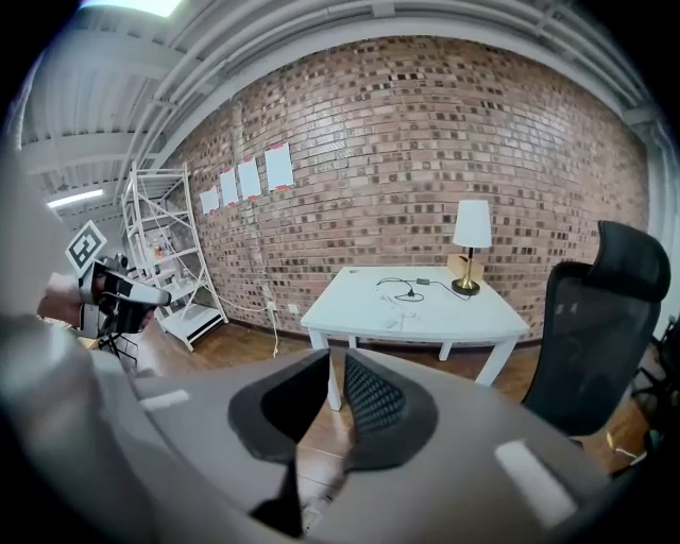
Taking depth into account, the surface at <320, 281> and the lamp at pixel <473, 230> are 0.98 m apart.
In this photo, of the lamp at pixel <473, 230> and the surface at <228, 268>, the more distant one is the surface at <228, 268>.
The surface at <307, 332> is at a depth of 1.43 m.
